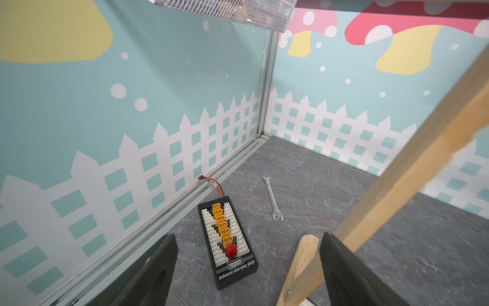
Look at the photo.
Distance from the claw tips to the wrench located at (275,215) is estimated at two hundred eighty-one millimetres.
